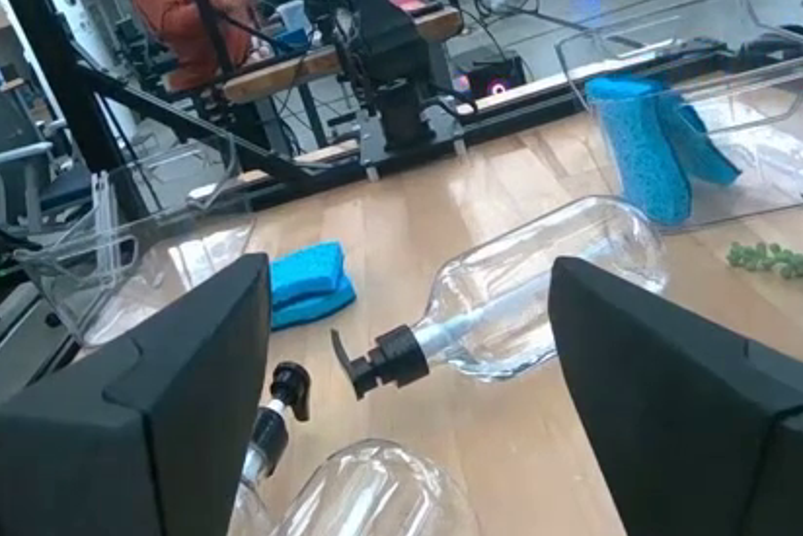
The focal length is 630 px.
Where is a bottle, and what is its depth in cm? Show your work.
Pixel: (482, 334)
Endpoints: (353, 383), (654, 232)
Apparent size = √((654 - 353)² + (383 - 232)²) = 337 px
True size ≈ 19.9 cm
Distance from the camera = focal length × true size / apparent size = 630 × 19.9 / 337 = 37.2 cm
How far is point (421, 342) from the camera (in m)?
0.345
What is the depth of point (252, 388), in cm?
9.3
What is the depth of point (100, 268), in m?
0.656
